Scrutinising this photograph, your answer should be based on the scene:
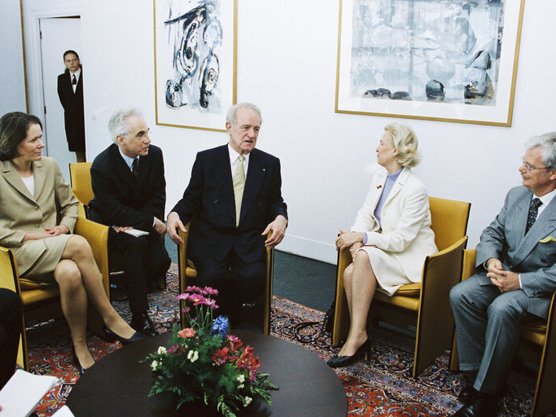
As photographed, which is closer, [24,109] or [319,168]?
[319,168]

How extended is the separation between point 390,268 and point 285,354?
1037mm

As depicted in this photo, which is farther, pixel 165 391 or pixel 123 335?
pixel 123 335

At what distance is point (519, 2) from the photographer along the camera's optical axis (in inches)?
135

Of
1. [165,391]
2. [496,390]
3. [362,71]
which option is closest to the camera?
[165,391]

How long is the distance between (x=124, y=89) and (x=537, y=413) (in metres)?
5.71

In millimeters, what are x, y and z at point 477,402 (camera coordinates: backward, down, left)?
(-2450, 951, -977)

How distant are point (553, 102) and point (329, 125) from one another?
183cm

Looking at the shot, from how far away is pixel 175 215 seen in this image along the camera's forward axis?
122 inches

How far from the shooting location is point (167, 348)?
2.14 meters

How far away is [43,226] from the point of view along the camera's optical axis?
10.0ft

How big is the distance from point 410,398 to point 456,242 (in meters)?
1.00

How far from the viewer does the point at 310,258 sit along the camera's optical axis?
4.92 meters

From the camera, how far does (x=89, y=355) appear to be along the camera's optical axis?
287 centimetres

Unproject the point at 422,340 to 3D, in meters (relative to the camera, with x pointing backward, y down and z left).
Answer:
(-2.77, 0.73, -0.80)

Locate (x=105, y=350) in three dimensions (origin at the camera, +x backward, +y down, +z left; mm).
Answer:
(-3034, 863, 1049)

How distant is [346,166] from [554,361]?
8.20 feet

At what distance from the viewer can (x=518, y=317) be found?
247 centimetres

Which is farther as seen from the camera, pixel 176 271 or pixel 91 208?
pixel 176 271

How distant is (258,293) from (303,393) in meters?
1.28

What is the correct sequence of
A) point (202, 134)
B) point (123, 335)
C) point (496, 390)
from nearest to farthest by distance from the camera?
point (496, 390) < point (123, 335) < point (202, 134)

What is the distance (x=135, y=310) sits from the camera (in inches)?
127

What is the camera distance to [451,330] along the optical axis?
122 inches
